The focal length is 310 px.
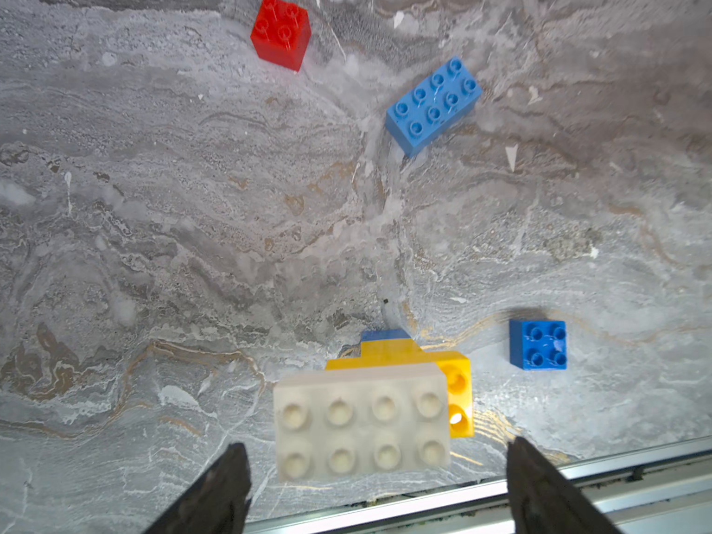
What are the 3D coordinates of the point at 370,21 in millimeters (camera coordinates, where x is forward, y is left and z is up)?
(241, -12, 174)

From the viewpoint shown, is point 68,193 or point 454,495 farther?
point 68,193

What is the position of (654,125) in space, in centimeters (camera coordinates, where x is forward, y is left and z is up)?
(22.9, -23.4, 10.4)

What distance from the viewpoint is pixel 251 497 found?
22.1 cm

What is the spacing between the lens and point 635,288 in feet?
0.728

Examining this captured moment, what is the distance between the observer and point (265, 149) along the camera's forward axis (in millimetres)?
237

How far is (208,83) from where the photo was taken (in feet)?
0.793

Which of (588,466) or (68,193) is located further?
(68,193)

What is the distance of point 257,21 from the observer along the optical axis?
221 millimetres

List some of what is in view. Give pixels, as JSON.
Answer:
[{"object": "yellow block", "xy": [457, 382]}]

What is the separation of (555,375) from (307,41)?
0.974 feet

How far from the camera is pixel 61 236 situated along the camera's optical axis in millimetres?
238

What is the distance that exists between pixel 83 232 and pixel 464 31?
313mm

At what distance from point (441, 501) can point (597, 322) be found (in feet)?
0.557

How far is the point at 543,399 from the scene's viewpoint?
0.219 m

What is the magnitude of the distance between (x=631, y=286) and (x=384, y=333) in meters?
0.192

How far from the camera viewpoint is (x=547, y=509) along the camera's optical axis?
68 millimetres
